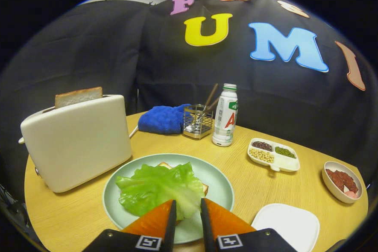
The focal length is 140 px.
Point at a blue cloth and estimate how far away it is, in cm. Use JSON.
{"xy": [163, 119], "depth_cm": 47.2}
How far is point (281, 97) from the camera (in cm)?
44.9
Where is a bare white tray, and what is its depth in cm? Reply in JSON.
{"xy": [287, 226], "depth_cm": 14.3}
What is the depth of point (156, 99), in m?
0.906
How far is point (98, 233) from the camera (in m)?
0.132
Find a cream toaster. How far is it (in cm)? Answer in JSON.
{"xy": [76, 143], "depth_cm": 18.5}
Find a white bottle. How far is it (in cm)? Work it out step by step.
Location: (225, 115)
Edges: (215, 113), (236, 116)
Size in the image = sqrt((236 - 215)**2 + (116 - 113)**2) = 21 px
Actual size ~ 5.9 cm
Distance = focal length * actual size / size in the image = 140 * 5.9 / 21 = 39.3 cm
